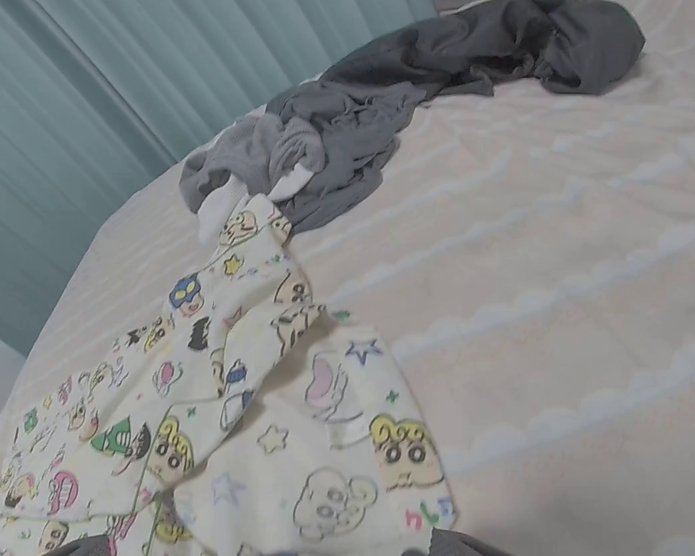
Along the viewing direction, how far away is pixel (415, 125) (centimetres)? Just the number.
45.6

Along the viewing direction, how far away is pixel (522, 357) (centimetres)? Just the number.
18.0

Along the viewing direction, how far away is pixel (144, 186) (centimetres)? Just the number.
140.1

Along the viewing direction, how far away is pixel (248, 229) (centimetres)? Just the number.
38.5

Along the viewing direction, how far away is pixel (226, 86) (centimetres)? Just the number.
129.0

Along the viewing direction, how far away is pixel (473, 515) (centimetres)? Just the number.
13.0

